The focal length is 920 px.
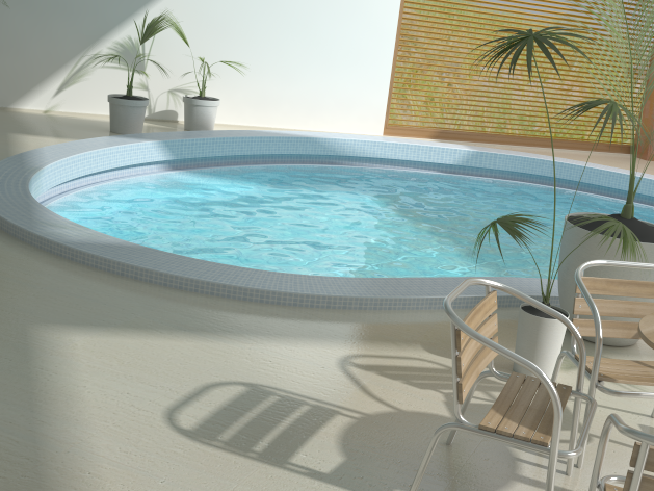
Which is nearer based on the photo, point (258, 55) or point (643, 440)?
point (643, 440)

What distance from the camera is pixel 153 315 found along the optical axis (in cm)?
476

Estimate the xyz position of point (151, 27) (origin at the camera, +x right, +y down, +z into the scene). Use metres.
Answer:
(-1.83, -2.28, 9.79)

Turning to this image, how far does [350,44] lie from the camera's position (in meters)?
11.3

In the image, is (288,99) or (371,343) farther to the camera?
(288,99)

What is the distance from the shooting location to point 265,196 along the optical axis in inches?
349

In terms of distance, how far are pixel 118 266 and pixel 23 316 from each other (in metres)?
0.82

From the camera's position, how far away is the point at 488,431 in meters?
3.07

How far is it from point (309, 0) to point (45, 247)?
628 cm

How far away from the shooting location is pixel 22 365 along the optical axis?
4035mm

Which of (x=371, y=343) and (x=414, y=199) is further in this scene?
(x=414, y=199)

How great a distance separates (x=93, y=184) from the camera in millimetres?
8449

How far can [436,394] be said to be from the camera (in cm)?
419

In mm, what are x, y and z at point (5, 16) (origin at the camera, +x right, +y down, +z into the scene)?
(-3372, -2421, 9983)

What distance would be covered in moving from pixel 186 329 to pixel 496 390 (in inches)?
60.7

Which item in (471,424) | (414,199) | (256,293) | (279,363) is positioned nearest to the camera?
(471,424)

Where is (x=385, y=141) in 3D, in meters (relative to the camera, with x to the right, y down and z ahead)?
(0.70, -1.23, 10.95)

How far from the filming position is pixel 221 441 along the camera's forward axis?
3563 mm

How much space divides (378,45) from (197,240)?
5202 millimetres

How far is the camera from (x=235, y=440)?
3582mm

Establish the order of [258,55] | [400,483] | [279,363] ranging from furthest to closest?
[258,55], [279,363], [400,483]

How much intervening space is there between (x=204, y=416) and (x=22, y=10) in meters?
7.54

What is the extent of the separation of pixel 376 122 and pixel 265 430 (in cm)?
837
